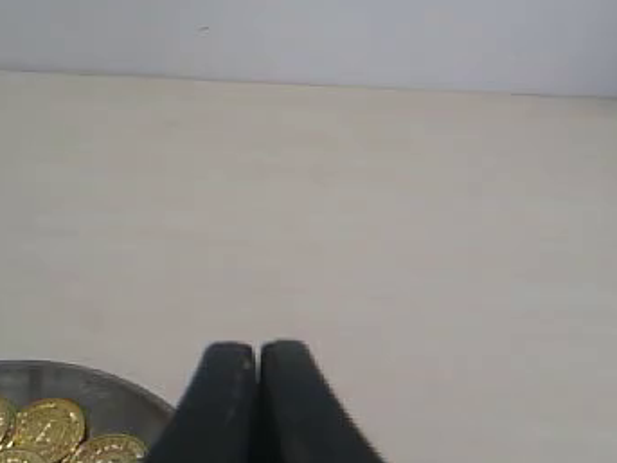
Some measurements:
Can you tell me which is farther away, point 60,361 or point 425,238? Point 425,238.
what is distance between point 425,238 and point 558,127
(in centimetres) 19.1 centimetres.
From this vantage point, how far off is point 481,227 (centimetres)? 54.1 centimetres.
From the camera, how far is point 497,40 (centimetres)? 68.0 centimetres.
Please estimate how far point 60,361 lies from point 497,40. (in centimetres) 42.0 centimetres.
